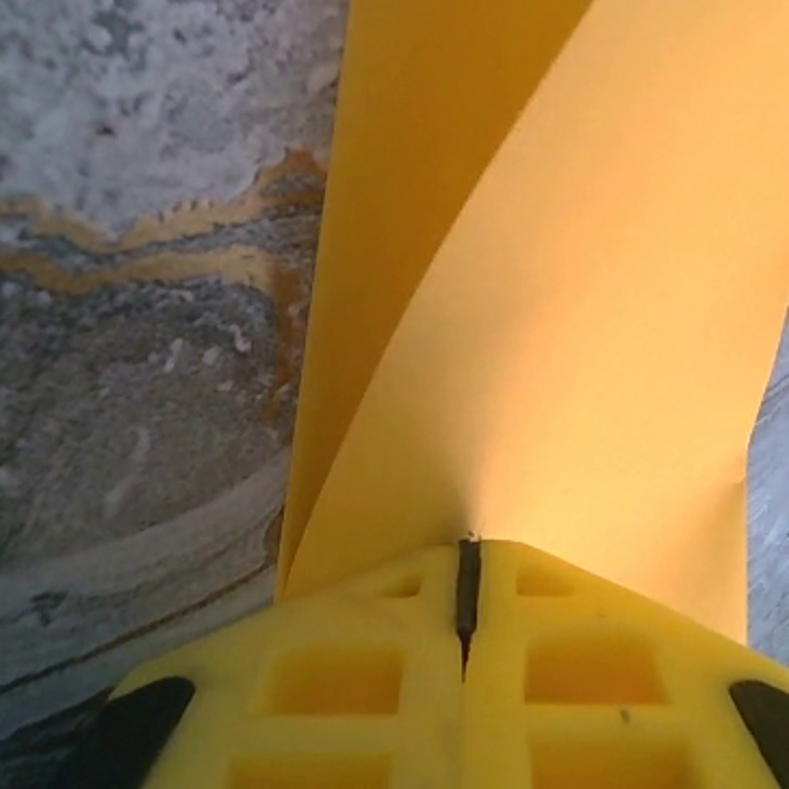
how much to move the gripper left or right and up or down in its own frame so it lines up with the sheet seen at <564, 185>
The alignment correction needed for the sheet seen at <564, 185> in the gripper frame is 1.0 cm right and 4.4 cm up.
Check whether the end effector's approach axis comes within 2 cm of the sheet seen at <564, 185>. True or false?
False
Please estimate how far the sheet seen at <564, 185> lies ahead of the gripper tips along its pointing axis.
The sheet seen at <564, 185> lies ahead of the gripper tips, along the gripper axis, by 1.0 cm.
